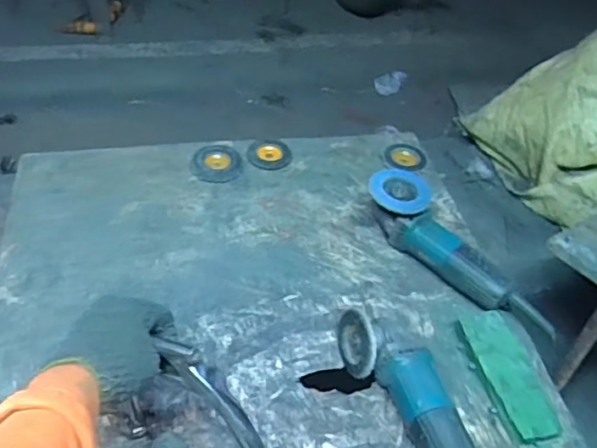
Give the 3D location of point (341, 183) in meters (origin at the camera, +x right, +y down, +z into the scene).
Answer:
(0.074, -0.074, 1.058)

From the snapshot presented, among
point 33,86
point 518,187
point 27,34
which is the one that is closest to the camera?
point 518,187

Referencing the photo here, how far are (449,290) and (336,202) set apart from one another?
0.241m

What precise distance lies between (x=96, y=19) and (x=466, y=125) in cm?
134.0

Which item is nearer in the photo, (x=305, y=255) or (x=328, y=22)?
(x=305, y=255)

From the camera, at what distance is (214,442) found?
714 mm

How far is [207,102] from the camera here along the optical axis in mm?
2028

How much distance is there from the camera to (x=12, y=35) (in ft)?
7.113

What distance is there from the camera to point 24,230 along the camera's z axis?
0.898 m

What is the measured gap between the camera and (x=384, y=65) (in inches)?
87.39

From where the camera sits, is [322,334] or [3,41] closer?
[322,334]

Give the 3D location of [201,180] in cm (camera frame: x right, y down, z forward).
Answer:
(-17.3, -7.7, 101.9)

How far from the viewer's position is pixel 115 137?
1.888m

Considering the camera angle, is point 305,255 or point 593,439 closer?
point 305,255

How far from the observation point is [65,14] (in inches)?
92.46

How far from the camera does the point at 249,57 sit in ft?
7.040

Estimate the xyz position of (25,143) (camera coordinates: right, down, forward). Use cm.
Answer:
(-84.8, -25.0, 173.4)

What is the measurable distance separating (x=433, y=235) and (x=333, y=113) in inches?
49.09

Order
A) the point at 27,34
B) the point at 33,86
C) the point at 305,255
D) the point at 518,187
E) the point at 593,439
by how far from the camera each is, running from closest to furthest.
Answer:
the point at 305,255, the point at 593,439, the point at 518,187, the point at 33,86, the point at 27,34

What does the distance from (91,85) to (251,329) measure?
4.844 feet

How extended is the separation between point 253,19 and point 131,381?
2.003m

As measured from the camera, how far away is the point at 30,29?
223.5 centimetres

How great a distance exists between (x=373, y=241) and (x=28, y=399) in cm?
64.0
